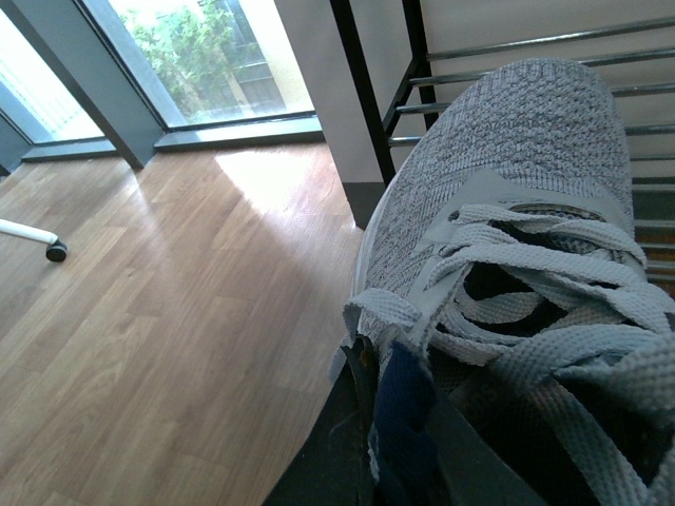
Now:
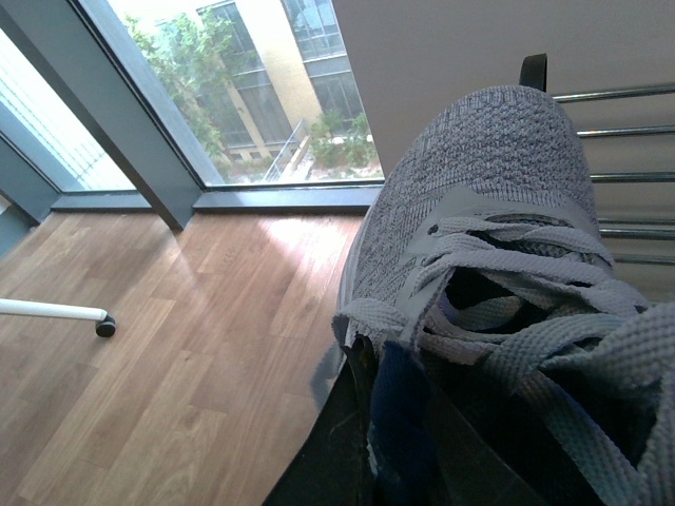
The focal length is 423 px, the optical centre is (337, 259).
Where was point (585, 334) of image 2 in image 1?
on the gripper
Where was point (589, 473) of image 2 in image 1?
on the gripper
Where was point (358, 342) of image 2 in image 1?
on the gripper
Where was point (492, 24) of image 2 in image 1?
out of view
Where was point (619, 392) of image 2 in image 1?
on the gripper
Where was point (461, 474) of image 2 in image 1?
on the gripper
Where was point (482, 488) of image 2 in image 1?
on the gripper
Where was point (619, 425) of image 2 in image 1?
on the gripper
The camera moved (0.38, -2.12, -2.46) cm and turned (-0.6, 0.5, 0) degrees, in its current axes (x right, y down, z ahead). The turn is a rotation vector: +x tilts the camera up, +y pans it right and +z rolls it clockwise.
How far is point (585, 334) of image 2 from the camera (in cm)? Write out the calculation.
Same point in image 1: it moves with the camera, so can't triangulate
Estimated depth ≈ 7.4 cm
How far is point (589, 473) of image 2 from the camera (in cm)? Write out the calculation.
Same point in image 1: it moves with the camera, so can't triangulate
Estimated depth ≈ 7.4 cm
